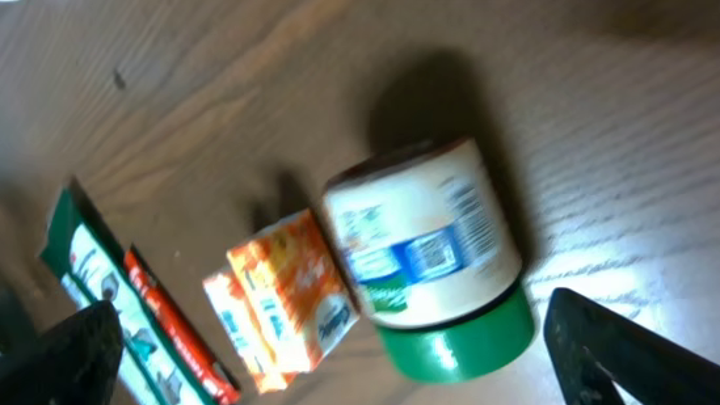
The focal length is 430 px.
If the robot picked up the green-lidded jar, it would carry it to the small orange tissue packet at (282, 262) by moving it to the left in the frame.
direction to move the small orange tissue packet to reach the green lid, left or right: right
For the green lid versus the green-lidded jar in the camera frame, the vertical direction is down.
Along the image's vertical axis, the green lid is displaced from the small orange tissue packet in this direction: down.
